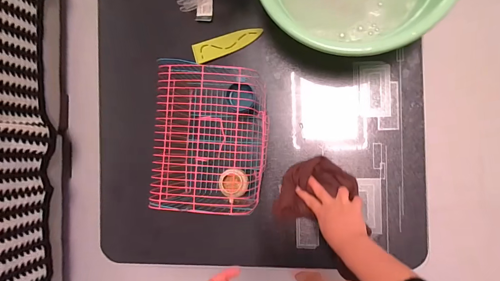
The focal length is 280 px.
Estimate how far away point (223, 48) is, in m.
0.59
